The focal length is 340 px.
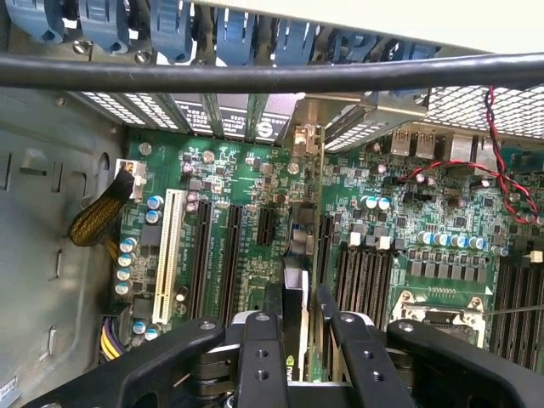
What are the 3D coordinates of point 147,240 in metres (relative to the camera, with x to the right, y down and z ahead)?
(-0.082, 0.022, 0.220)

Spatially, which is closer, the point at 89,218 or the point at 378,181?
the point at 89,218

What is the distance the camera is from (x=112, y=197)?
0.16 meters

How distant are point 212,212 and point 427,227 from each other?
0.508 feet

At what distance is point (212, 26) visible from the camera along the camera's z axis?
0.360 ft

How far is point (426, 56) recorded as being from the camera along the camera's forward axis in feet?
0.35

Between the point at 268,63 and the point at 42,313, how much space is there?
5.94 inches

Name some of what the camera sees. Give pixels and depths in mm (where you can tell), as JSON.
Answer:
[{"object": "gpu", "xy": [294, 246]}, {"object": "green motherboard", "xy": [246, 182], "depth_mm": 230}]

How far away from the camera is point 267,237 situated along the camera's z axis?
22.7 centimetres

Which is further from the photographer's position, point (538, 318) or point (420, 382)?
point (538, 318)

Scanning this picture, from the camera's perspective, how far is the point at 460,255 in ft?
0.81

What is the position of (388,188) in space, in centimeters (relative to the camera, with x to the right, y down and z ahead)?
(8.4, -1.4, 23.9)

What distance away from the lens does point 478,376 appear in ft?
0.26

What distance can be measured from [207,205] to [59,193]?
0.09 m

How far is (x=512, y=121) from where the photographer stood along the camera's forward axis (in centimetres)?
17.9

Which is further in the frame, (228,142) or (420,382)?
(228,142)

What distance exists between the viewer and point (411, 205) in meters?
0.24
